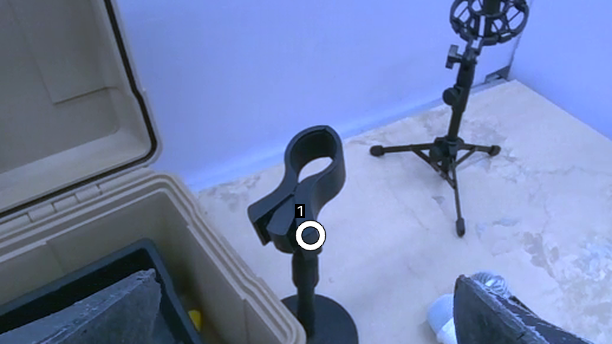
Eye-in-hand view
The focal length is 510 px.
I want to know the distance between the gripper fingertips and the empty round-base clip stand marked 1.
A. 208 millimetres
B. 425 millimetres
A. 208 millimetres
